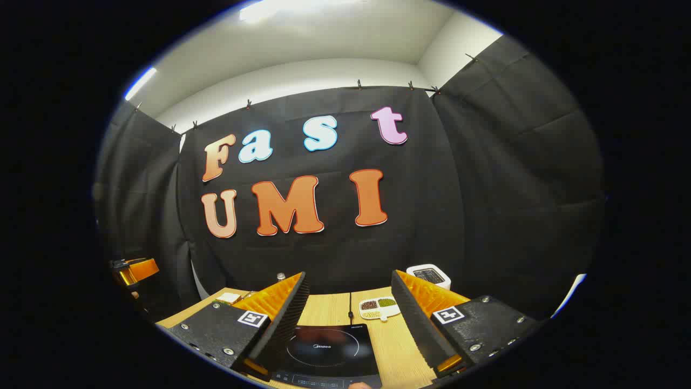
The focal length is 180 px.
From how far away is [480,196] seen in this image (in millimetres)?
728

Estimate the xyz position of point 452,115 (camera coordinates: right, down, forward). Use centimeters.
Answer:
(69.1, -61.4, 83.9)

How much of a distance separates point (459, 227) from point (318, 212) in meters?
0.796

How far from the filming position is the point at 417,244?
84.1 cm

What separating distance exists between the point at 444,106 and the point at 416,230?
37.71 inches

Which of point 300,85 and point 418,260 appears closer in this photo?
point 418,260

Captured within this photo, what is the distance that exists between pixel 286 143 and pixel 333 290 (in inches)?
37.96

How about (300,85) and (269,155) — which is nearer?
(269,155)

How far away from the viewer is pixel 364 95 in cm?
97.8

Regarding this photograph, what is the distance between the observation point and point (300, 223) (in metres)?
0.856

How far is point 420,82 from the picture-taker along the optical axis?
107.2 centimetres

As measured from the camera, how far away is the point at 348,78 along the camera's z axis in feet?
3.525

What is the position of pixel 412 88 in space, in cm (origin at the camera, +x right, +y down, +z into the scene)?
(50.8, -96.0, 99.7)

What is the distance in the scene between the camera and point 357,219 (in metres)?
0.861

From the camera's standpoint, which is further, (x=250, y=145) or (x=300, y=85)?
(x=300, y=85)

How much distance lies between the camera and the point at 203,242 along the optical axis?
823mm

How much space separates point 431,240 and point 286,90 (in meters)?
1.554

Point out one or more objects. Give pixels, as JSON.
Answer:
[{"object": "induction cooktop", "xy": [326, 348]}]
